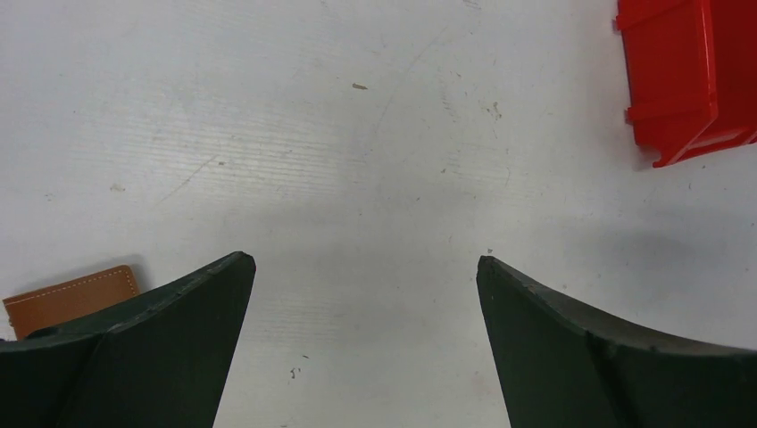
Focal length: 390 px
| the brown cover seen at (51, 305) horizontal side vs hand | Left. |
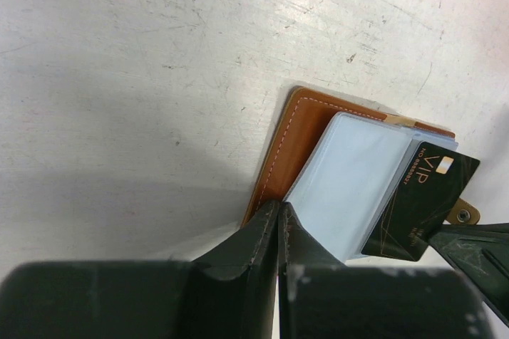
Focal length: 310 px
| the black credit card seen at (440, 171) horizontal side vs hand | Right. |
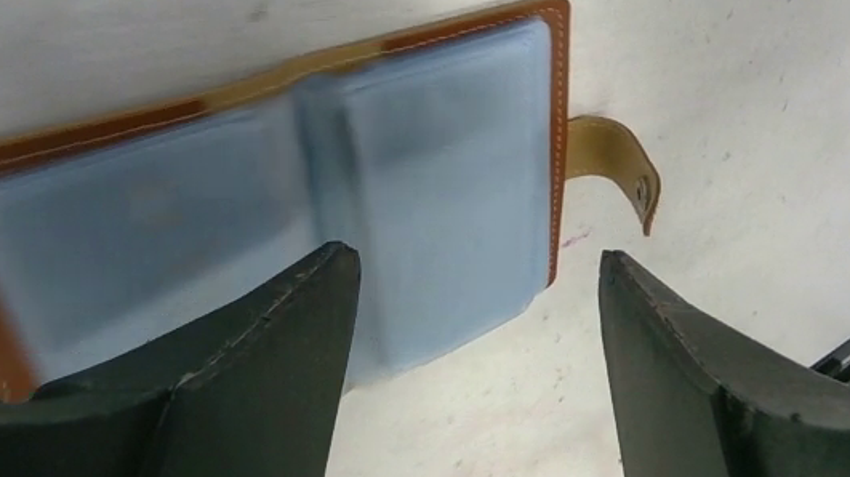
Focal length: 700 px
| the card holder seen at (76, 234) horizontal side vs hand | Left. |
